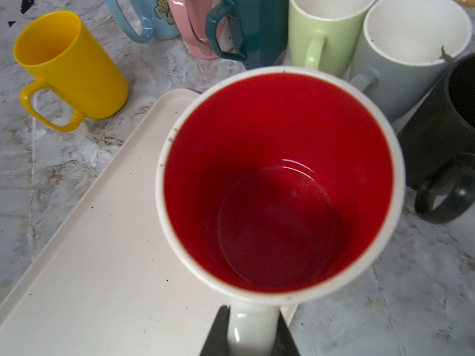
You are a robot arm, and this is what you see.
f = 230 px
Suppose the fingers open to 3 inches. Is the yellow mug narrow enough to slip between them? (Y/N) N
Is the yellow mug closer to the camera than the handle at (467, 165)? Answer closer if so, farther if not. Farther
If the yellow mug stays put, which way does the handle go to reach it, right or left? Left
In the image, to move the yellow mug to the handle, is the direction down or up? Down
